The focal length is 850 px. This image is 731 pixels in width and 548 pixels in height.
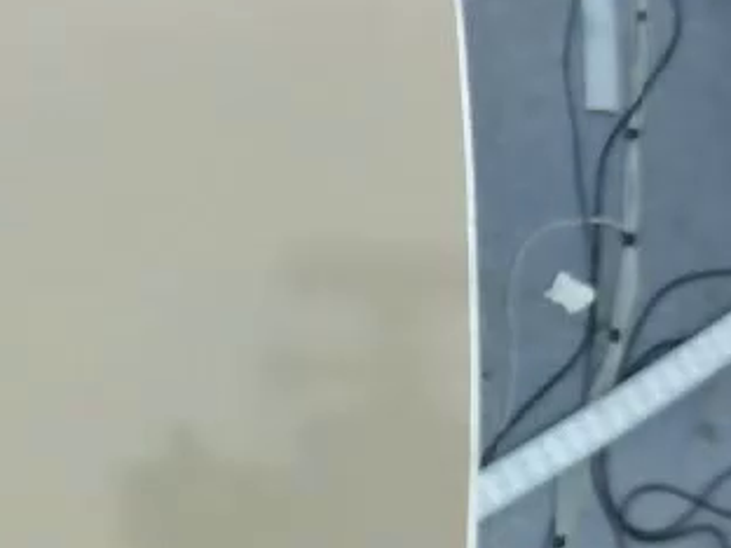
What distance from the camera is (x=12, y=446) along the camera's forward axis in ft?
0.973

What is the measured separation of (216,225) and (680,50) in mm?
1154

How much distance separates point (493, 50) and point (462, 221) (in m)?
0.970

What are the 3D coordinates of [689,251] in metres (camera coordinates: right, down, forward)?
(0.497, -0.045, 1.243)

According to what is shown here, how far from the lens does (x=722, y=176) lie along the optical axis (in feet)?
4.123

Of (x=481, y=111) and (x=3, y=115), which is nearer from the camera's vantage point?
(x=3, y=115)

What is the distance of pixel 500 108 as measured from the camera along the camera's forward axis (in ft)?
4.014

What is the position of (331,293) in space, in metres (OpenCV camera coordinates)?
(-0.012, 0.007, 0.315)

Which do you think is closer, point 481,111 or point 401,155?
point 401,155

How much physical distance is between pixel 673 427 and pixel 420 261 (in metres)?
1.035

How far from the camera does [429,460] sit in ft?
1.037

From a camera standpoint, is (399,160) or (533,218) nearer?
(399,160)

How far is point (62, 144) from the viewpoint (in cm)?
30.6

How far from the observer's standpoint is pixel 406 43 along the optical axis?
12.79 inches

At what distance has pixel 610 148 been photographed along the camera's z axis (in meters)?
1.238

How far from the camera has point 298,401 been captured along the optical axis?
0.312 metres

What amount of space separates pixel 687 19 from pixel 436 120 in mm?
1123

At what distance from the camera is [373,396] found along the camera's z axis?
31.5 cm

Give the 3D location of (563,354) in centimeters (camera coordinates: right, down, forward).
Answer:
(28.9, 11.0, 121.1)

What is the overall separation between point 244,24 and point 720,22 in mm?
1189

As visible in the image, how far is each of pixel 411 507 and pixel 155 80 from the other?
18.9 cm
